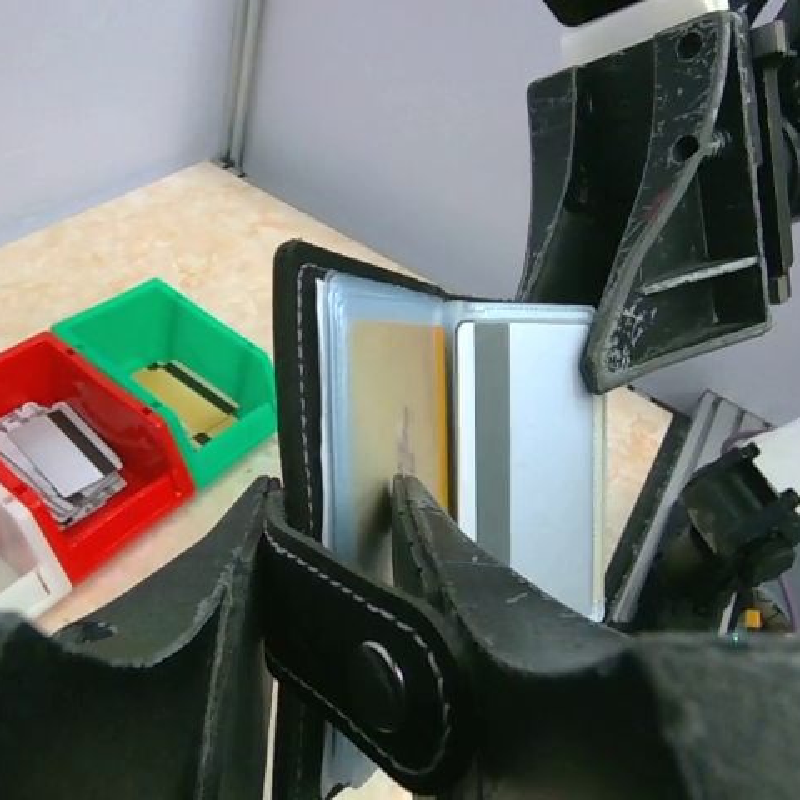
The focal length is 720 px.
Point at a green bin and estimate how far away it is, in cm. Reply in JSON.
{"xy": [145, 329], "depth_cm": 68.0}
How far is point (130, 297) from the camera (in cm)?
64.8
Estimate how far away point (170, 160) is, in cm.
97.7
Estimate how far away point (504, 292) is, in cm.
94.9
